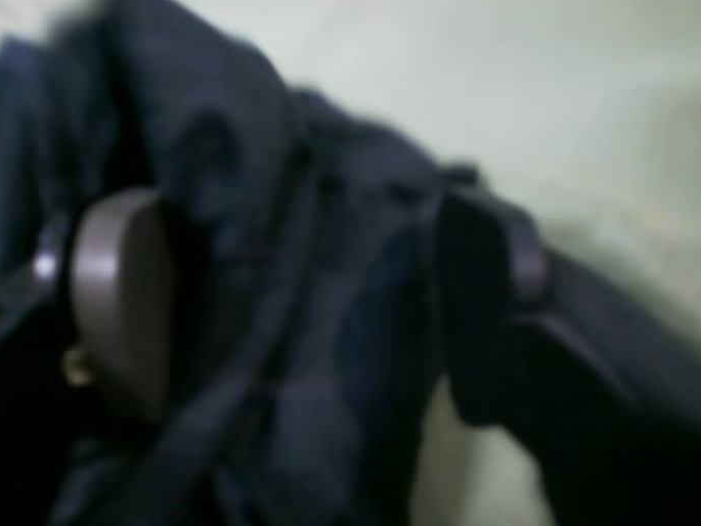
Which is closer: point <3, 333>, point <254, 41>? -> Point <3, 333>.
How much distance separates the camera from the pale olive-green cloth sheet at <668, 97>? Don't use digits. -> One hundred ninety-six millimetres.
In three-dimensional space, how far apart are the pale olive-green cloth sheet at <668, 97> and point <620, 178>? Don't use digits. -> Thirty-six millimetres.
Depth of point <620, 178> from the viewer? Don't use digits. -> One hundred eighty-seven millimetres.
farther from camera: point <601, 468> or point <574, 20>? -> Point <574, 20>.
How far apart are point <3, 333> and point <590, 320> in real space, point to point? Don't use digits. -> Seventy-six millimetres.
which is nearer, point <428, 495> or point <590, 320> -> Point <590, 320>.
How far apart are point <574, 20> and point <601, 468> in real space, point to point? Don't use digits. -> One hundred eighty-two millimetres.
